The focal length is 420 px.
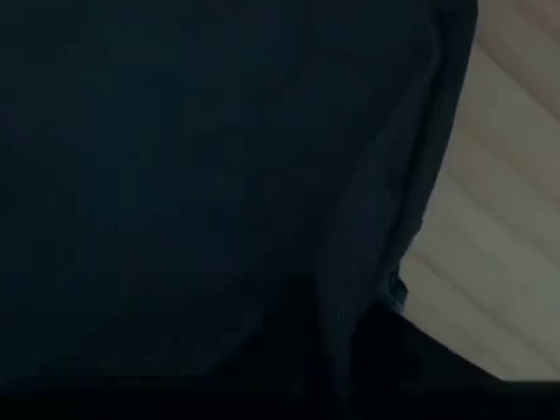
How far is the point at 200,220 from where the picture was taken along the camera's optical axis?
0.18m

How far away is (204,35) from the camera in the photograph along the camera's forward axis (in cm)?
18.2

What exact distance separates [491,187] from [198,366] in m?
0.16

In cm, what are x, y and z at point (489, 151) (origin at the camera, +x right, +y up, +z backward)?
(9.8, 2.7, -19.3)

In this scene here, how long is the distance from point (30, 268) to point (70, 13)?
112mm

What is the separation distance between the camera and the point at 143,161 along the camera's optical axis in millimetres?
184

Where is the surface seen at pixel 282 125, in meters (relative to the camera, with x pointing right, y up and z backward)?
(0.001, 0.037, -0.186)

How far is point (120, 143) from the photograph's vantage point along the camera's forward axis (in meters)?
0.18

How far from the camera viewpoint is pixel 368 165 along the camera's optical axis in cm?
17.9

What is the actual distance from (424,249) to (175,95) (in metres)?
0.13

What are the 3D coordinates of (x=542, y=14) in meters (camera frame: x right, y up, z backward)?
(0.124, 0.092, -0.195)

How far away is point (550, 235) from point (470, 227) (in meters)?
0.04

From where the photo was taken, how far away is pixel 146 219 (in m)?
0.18

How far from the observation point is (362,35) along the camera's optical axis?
7.28 inches

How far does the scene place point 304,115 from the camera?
0.19 meters

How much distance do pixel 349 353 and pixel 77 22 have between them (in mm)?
177

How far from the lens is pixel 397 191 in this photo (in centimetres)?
17.2

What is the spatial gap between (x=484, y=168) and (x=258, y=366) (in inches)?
6.69
